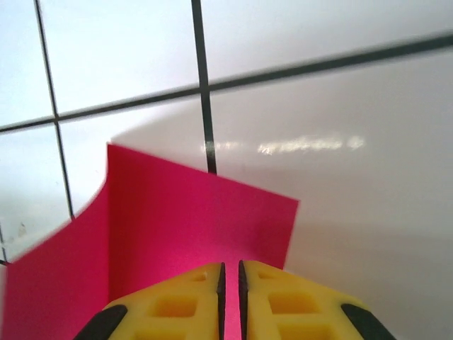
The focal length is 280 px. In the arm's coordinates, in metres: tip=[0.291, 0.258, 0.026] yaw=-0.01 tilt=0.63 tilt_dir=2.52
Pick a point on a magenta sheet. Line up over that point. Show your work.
Magenta sheet: pixel (163, 219)
Spot straight below the gripper: (249, 261)
Error right in the image ≈ -0.041 m
Error up in the image ≈ 0.012 m
Image right, in the arm's axes = (cos(yaw), sin(yaw)) = (cos(-0.01), sin(-0.01)) = (1.000, -0.010)
Image up, in the arm's axes = (-sin(yaw), cos(yaw)) = (0.010, 1.000)
Move = error right · image right + error up · image up = -0.041 · (1.000, -0.010) + 0.012 · (0.010, 1.000) = (-0.041, 0.012) m
Goal = tip + move = (0.291, 0.258) + (-0.041, 0.012) = (0.250, 0.270) m
Distance to move = √((-0.041)² + 0.012²) = 0.043 m
Lined up before the move (within 0.02 m)? 0.043 ≥ 0.02, so no
